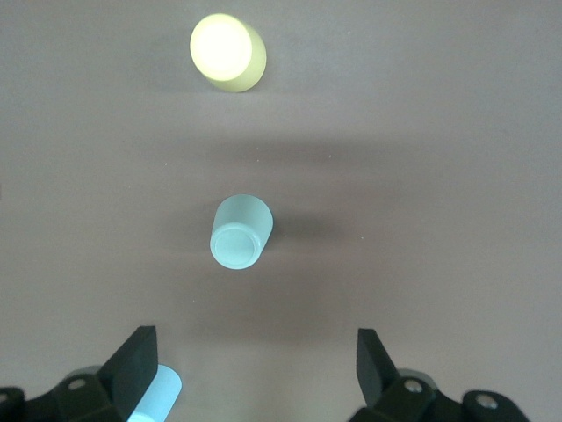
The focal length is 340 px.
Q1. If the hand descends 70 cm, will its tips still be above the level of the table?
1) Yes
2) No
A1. 2)

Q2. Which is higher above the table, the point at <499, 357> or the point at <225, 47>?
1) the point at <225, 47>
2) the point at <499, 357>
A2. 1)

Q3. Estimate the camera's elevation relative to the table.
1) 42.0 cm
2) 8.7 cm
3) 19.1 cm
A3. 1)

